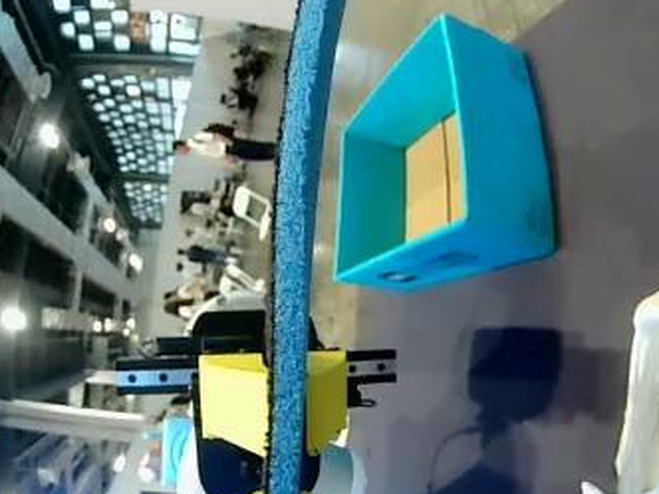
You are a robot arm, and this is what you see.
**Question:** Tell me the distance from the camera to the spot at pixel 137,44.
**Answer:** The depth is 6.21m.

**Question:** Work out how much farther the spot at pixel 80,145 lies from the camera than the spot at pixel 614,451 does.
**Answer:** Depth difference is 6.72m.

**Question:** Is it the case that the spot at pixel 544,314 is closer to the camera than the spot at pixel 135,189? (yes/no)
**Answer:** Yes.

